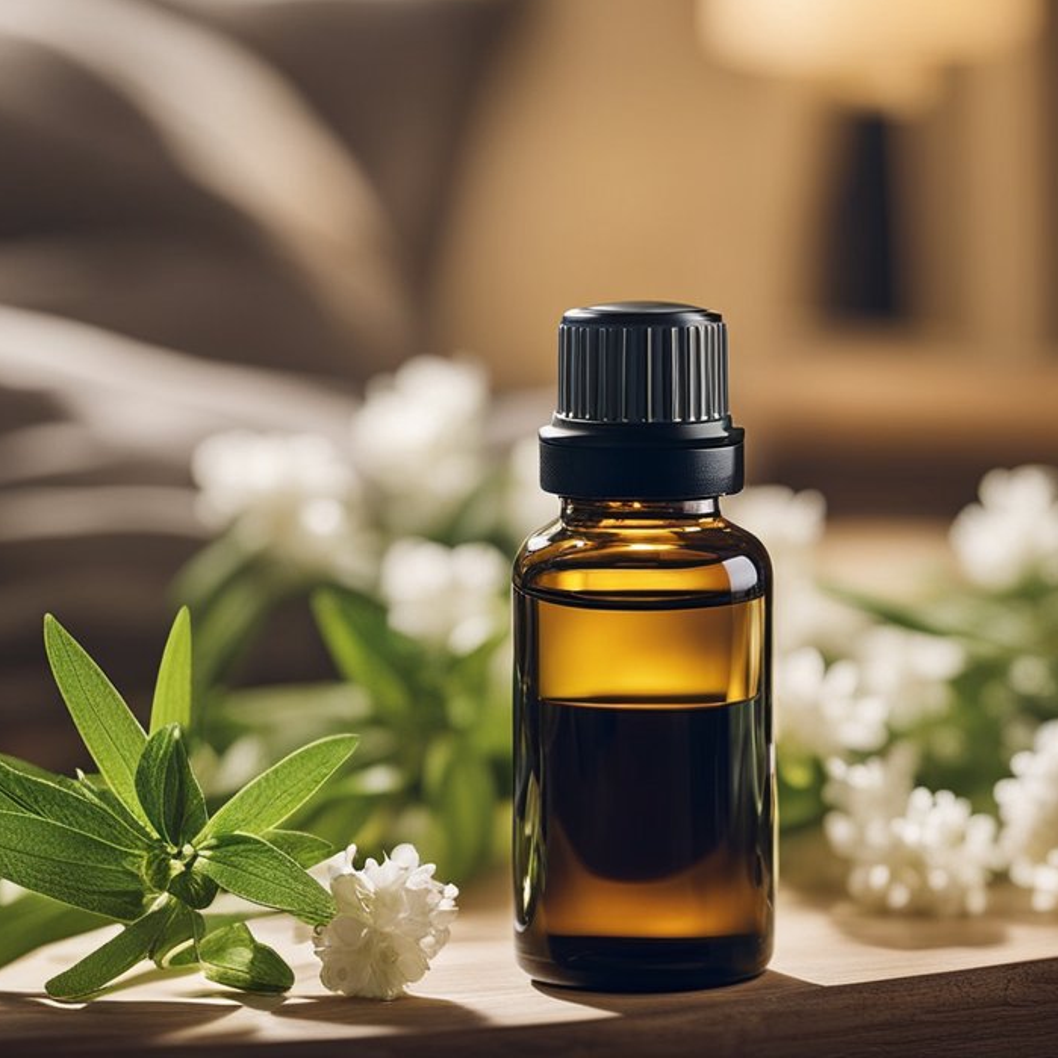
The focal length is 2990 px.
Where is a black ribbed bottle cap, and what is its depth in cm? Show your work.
Location: (642, 404)
Edges: (641, 497), (642, 301)
Apparent span = sqrt((642 - 641)^2 + (497 - 301)^2) = 196 px
Real span ≈ 2.0 cm
Distance = focal length * real span / apparent span = 2990 * 2.0 / 196 = 30.5 cm
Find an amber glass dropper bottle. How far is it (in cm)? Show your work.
Location: (641, 672)
Edges: (641, 301), (647, 987)
Apparent span = sqrt((647 - 641)^2 + (987 - 301)^2) = 686 px
Real span ≈ 7.2 cm
Distance = focal length * real span / apparent span = 2990 * 7.2 / 686 = 31.4 cm
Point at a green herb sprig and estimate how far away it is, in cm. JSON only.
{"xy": [127, 837], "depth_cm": 31.5}
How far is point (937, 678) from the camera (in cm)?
39.3
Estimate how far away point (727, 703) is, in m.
0.32
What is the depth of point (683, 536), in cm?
32.0
